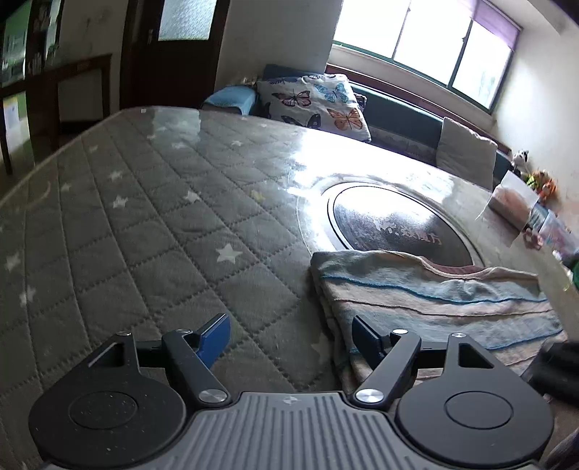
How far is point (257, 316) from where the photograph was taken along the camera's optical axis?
0.202 meters

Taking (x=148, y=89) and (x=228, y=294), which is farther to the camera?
(x=148, y=89)

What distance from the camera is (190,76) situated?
1698 millimetres

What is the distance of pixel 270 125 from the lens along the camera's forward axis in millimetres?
532

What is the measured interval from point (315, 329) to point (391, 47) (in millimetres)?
2859

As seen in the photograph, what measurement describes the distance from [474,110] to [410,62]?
87.6 centimetres

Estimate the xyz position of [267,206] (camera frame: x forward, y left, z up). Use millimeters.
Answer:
(309, 29, 54)

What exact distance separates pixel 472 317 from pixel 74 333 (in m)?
0.373

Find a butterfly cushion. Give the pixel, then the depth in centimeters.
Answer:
(315, 101), 137.1 centimeters

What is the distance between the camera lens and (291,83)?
1374 mm

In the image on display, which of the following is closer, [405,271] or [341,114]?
[405,271]

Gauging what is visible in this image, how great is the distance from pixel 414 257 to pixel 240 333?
0.193 m

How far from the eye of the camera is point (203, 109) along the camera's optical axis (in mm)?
1069

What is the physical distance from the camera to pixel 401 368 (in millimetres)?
72

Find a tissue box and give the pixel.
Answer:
(511, 202)

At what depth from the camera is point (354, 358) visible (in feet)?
0.565

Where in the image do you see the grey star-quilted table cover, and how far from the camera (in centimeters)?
(145, 223), 24.6 centimeters

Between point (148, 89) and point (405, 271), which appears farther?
point (148, 89)

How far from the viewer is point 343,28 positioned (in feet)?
6.015

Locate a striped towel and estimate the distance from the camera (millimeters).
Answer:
(434,297), 248 millimeters

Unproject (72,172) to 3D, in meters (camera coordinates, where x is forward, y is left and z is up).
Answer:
(0.284, 0.323, 0.120)

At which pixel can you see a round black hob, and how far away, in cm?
(397, 227), 34.5 cm
